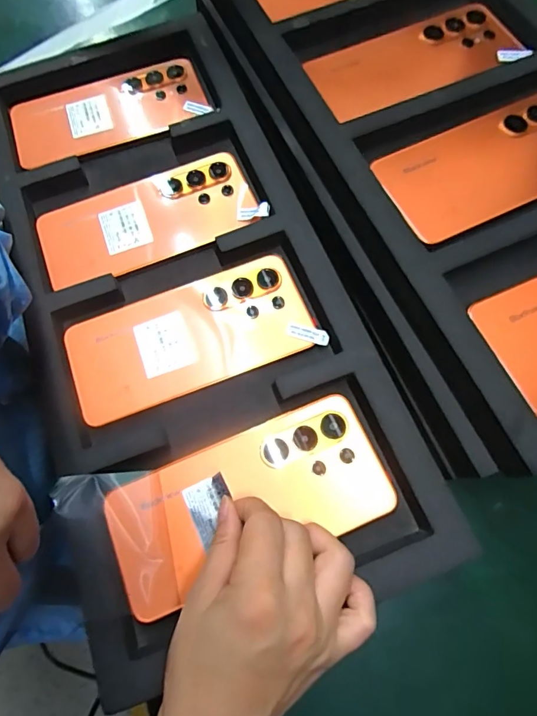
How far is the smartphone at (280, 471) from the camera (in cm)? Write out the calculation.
Edge pixels: (118, 564), (374, 447)
Real size across the line of sight ~ 17.5 cm
Apparent size = sqrt((374 - 118)**2 + (564 - 447)**2) = 281 px
Focal length ~ 440 px
Distance from the camera = focal length * real size / apparent size = 440 * 17.5 / 281 = 27.4 cm
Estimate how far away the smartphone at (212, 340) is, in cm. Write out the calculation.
Edge pixels: (74, 381), (302, 297)
Real size across the line of sight ~ 17.3 cm
Apparent size = sqrt((302 - 74)**2 + (381 - 297)**2) = 243 px
Distance from the camera = focal length * real size / apparent size = 440 * 17.3 / 243 = 31.3 cm
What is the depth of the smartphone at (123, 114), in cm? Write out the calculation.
Edge pixels: (14, 140), (202, 86)
Real size across the line of sight ~ 17.0 cm
Apparent size = sqrt((202 - 14)**2 + (140 - 86)**2) = 196 px
Distance from the camera = focal length * real size / apparent size = 440 * 17.0 / 196 = 38.2 cm
